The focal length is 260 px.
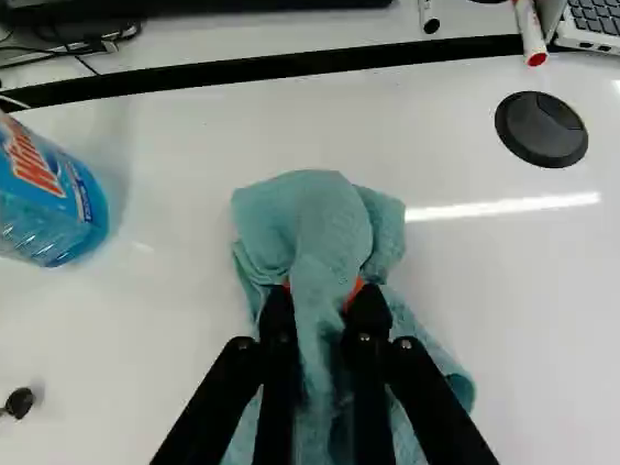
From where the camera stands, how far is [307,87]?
27.1cm

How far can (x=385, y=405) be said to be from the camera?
96mm

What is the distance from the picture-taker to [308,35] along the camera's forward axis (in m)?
0.287

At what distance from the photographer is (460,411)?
92mm

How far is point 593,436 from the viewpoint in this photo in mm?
166

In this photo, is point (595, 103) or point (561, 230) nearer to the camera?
point (561, 230)

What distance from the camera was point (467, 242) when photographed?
0.214m

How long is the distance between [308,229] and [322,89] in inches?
7.64

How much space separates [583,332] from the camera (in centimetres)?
18.8

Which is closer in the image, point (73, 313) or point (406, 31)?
point (73, 313)

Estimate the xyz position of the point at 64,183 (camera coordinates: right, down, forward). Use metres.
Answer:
(-0.178, -0.036, 0.195)

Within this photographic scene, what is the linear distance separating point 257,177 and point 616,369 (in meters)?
0.323

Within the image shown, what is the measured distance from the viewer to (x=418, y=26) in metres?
0.284

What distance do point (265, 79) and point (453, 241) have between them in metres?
0.244

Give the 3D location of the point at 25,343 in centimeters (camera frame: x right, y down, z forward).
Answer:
(-22.1, 8.6, 20.6)

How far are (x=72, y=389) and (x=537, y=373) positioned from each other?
341 mm

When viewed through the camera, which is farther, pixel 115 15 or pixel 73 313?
pixel 115 15

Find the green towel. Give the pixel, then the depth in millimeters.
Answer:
(319, 218), 142 millimeters
